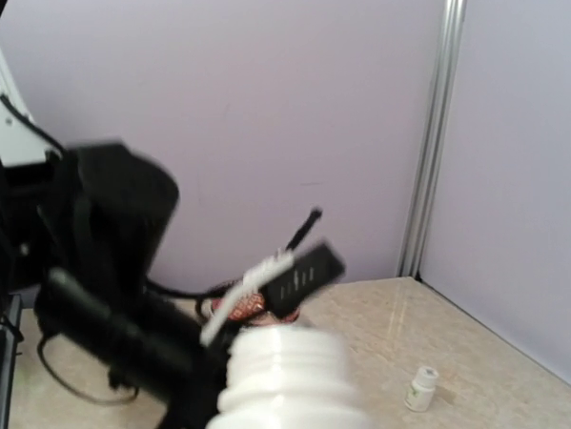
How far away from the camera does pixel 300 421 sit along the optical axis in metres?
0.078

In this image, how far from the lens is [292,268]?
28.3cm

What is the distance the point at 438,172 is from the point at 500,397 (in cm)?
47.2

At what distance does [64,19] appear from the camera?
60.8 cm

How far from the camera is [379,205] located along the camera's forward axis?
0.934 meters

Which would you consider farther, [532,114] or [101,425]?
[532,114]

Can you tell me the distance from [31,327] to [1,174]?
416mm

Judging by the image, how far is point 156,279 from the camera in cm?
78.8

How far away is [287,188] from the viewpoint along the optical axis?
32.96 inches

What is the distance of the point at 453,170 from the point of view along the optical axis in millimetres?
891

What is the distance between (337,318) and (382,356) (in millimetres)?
114

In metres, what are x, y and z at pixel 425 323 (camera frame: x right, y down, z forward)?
(0.228, 0.177, 0.765)

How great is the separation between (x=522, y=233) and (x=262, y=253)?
1.452ft

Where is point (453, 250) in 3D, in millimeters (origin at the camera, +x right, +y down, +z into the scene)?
(318, 68, 894)

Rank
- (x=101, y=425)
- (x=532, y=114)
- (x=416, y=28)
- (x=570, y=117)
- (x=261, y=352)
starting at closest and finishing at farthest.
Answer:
(x=261, y=352) < (x=101, y=425) < (x=570, y=117) < (x=532, y=114) < (x=416, y=28)

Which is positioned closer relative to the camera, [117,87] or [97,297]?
[97,297]

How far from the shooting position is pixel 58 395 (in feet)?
1.642

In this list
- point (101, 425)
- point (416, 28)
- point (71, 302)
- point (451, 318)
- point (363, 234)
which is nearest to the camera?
point (71, 302)

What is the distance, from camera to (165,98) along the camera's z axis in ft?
2.305

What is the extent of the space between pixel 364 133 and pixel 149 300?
2.152 feet

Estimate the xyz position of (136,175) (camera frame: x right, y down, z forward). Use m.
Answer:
(-0.080, -0.021, 0.256)

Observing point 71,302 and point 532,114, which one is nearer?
point 71,302

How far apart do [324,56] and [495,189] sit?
36.7 centimetres
